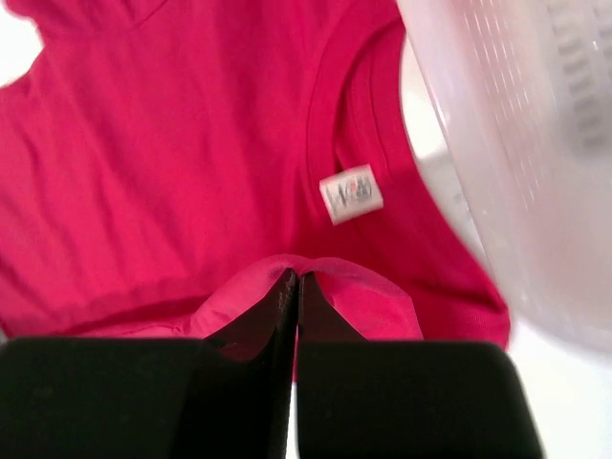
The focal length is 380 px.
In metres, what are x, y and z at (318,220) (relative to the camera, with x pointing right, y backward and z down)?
(0.003, -0.252, -0.004)

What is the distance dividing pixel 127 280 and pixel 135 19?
0.226 meters

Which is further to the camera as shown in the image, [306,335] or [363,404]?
[306,335]

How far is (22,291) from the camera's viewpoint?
0.438m

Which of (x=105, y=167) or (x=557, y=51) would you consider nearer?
(x=557, y=51)

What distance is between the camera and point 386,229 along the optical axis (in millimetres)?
236

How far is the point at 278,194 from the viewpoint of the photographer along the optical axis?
26.2cm

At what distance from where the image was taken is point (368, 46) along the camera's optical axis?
210 millimetres

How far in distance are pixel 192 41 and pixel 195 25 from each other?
0.40 inches

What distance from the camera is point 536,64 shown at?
18.4 centimetres

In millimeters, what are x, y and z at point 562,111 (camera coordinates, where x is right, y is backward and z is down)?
(125, -186, -58)

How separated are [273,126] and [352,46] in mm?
70

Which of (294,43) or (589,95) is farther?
(294,43)

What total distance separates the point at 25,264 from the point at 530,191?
49.4 centimetres

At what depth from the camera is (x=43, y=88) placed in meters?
0.311

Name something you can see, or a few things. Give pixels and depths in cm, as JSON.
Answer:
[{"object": "white neck label", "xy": [351, 194], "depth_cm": 23.9}]

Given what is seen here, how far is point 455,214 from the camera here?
0.223 m

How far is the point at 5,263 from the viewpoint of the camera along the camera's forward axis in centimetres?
43.0
